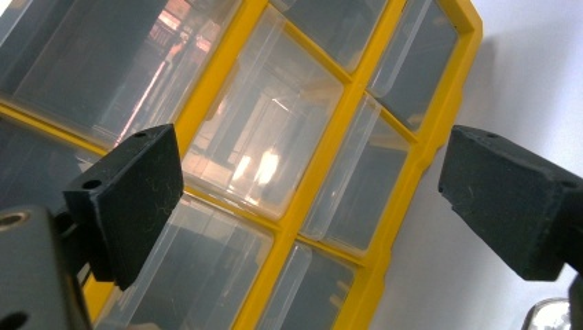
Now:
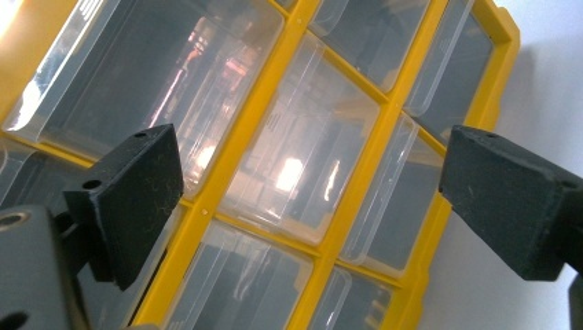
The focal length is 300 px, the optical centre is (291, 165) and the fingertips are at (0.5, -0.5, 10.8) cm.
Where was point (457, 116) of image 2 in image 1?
[421, 101]
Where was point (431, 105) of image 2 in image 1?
[393, 86]
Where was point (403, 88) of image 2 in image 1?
[367, 69]
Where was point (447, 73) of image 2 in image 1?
[410, 57]
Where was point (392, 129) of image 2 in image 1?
[355, 109]
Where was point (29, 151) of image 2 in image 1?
out of view
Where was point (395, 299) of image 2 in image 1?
[357, 277]
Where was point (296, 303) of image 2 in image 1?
[255, 276]
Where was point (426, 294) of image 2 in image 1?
[388, 273]
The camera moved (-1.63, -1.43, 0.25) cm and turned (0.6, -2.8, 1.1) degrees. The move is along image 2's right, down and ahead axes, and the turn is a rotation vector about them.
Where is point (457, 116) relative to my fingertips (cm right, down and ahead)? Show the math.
Match in image 1: (421, 101)
Lens distortion: small
Without the rotation = (421, 101) rotated by (-0.6, 2.8, -1.1) degrees = (437, 100)
Parallax in x = 437 − 457 = -20 px
Pixels from centre = 437 − 291 = 146 px
Depth = (focal length × move right − pixels from centre × move ahead) ÷ parallax = (300 × (-1.63) − 146 × 0.25) ÷ (-20) = (-489 − 36.5) ÷ (-20) = -525.5 ÷ (-20) = 26.3 cm
Right of the camera = (x − centre x) × depth ÷ focal length = (457 − 291) × 26.3 ÷ 300 = 14.6 cm
Down from the camera = (y − centre y) × depth ÷ focal length = (116 − 165) × 26.3 ÷ 300 = -4.3 cm
From the fingertips = (right, down, depth) − fingertips = (14.6, -4.3, 26.3) − (0.5, -0.5, 10.8) = (14.1, -3.8, 15.5) cm
Would the fingertips close on that exact spot? no
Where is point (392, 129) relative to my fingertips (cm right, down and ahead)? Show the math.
Match in image 1: (355, 109)
Lens distortion: small
Without the rotation = (355, 109) rotated by (-0.6, 2.8, -1.1) degrees = (369, 110)
Parallax in x = 369 − 392 = -23 px
Pixels from centre = 369 − 291 = 78 px
Depth = (focal length × move right − pixels from centre × move ahead) ÷ parallax = (300 × (-1.63) − 78 × 0.25) ÷ (-23) = (-489 − 19.5) ÷ (-23) = -508.5 ÷ (-23) = 22.1 cm
Right of the camera = (x − centre x) × depth ÷ focal length = (392 − 291) × 22.1 ÷ 300 = 7.4 cm
Down from the camera = (y − centre y) × depth ÷ focal length = (129 − 165) × 22.1 ÷ 300 = -2.7 cm
From the fingertips = (right, down, depth) − fingertips = (7.4, -2.7, 22.1) − (0.5, -0.5, 10.8) = (6.9, -2.2, 11.3) cm
Would the fingertips close on that exact spot? no
